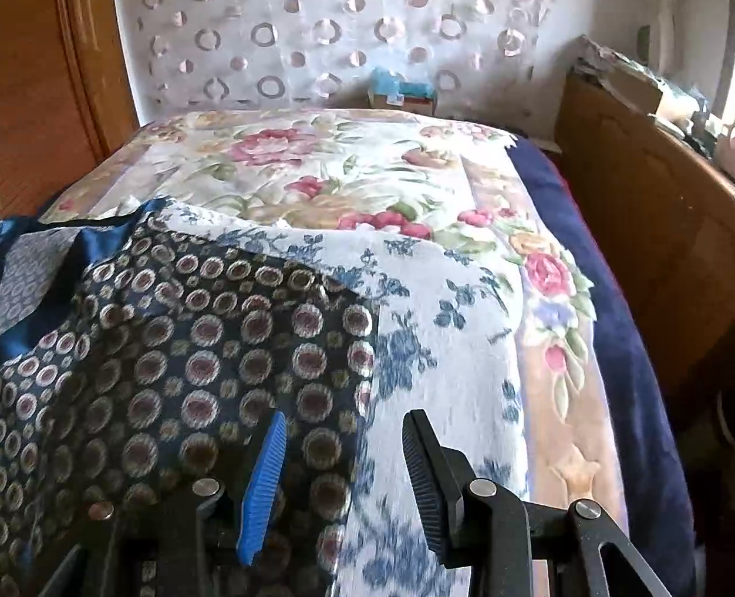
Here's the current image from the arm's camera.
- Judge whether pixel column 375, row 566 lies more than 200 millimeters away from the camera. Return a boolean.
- False
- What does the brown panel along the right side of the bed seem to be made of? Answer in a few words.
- Wood, or something wood-like
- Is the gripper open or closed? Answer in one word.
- Open
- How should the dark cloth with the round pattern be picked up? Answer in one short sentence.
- Pinch a loose edge gently and lift it slowly so it doesn't snag or drag the cloth beneath.
